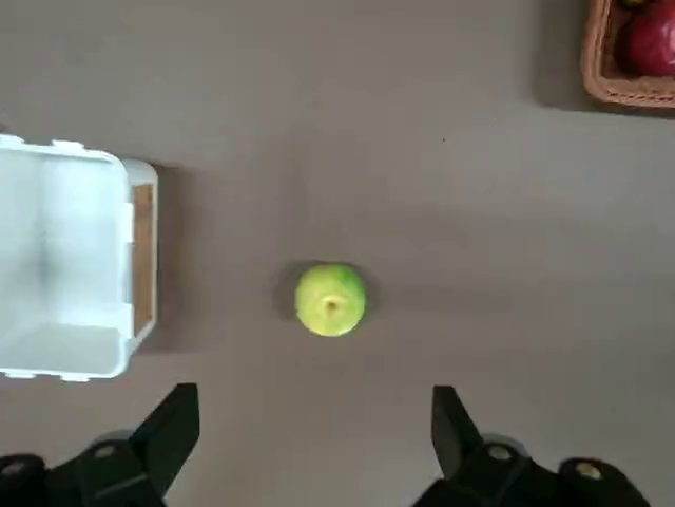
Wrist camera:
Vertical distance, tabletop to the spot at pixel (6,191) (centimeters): 4.7
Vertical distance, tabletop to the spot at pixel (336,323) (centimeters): 6.2
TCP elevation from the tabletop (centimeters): 34.4
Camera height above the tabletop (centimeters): 48.8
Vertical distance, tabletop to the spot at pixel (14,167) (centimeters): 3.9
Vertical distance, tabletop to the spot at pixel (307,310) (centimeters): 5.8
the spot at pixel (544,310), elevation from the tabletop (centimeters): 0.0
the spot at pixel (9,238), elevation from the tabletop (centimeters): 4.5
